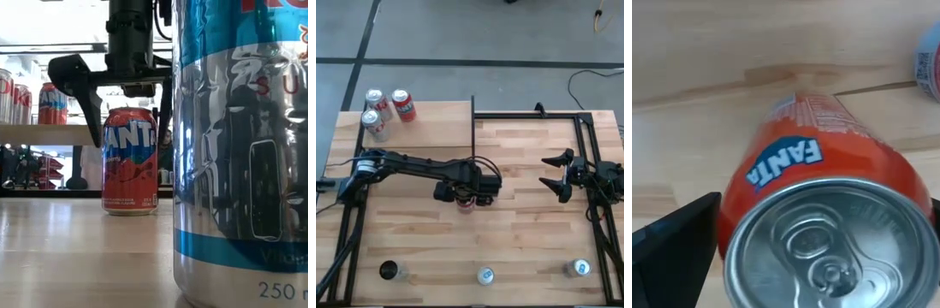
- Work out how much the end effector should move sideways and vertically to point at the orange Fanta can located at x=814, y=163. Round it.
- left by 0 centimeters, up by 3 centimeters
